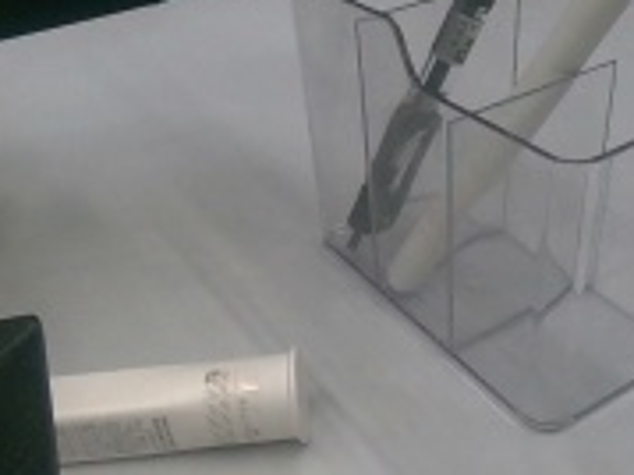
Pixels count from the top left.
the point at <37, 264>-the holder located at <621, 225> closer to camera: The holder located at <621, 225>.
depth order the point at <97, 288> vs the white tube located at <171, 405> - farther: The point at <97, 288>.
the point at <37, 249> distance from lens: 0.32 meters.
